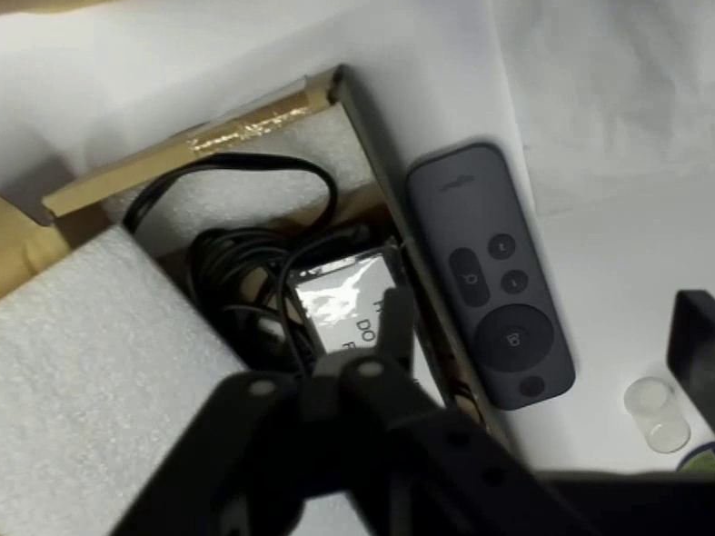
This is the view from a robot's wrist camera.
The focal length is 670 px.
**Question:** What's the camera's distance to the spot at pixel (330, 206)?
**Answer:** approx. 28.5 cm

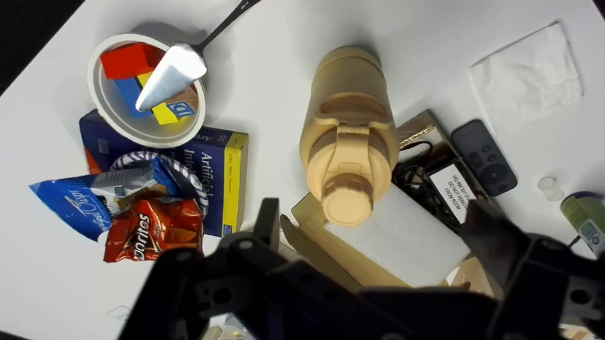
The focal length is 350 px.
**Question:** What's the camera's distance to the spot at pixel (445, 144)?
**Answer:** approx. 49.3 cm

